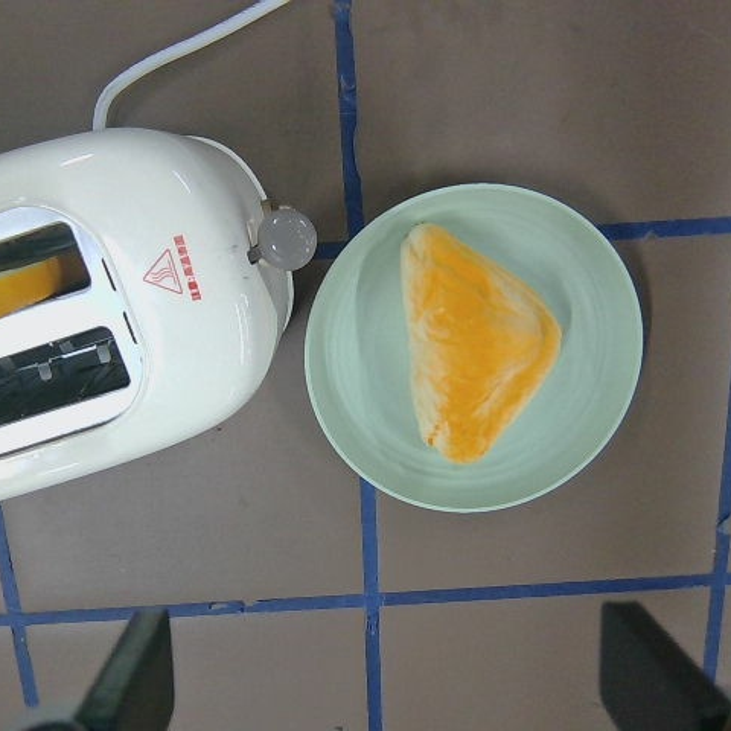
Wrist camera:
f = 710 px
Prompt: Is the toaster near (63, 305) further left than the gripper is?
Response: yep

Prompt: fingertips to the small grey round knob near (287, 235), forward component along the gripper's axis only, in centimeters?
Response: I'd say 13.1 centimeters.

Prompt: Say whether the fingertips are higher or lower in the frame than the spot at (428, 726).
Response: The fingertips are higher in the frame.

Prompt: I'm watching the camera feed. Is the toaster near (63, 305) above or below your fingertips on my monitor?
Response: In the shot, the toaster near (63, 305) is above the fingertips.

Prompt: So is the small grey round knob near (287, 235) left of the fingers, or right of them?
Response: Left, no doubt.

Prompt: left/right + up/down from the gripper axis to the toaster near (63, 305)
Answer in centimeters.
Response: It's 11.4 centimeters left and 6.8 centimeters up in the gripper's frame.

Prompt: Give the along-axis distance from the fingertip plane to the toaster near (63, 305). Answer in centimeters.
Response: Close to 12.0 centimeters.

